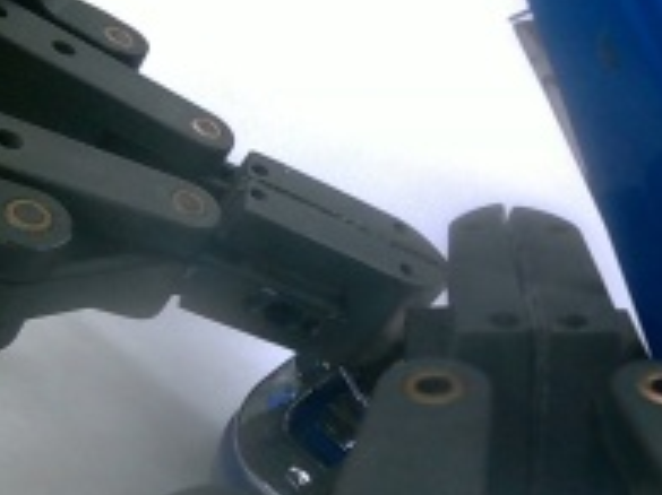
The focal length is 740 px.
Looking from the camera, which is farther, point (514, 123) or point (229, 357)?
point (514, 123)

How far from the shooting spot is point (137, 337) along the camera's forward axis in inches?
6.89

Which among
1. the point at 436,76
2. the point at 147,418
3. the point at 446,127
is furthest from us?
the point at 436,76

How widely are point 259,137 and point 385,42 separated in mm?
77

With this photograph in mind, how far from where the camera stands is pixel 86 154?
0.334 feet

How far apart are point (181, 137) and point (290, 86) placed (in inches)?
5.64

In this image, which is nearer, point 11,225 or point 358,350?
point 11,225

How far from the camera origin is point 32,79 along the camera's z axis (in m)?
0.114

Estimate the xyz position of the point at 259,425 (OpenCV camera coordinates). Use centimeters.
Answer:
(-1.2, 3.2, 13.8)

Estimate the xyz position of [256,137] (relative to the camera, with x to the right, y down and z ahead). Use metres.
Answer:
(-0.022, -0.034, 0.233)

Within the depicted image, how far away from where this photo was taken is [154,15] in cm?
29.1

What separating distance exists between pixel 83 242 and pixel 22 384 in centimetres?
7.8

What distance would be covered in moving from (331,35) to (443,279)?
18.2 centimetres

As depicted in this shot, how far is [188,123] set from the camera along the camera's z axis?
11.9 cm

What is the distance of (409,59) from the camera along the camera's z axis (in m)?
0.271

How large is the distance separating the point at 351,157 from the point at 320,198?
0.106 m

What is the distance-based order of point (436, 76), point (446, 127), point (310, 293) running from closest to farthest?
point (310, 293) → point (446, 127) → point (436, 76)

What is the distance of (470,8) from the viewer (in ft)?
0.992

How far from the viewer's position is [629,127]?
0.070 metres

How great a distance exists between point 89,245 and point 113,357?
0.075 m

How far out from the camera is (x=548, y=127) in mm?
239

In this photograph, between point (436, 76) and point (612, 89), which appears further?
point (436, 76)

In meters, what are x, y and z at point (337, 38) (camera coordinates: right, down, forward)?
(0.003, -0.080, 0.281)
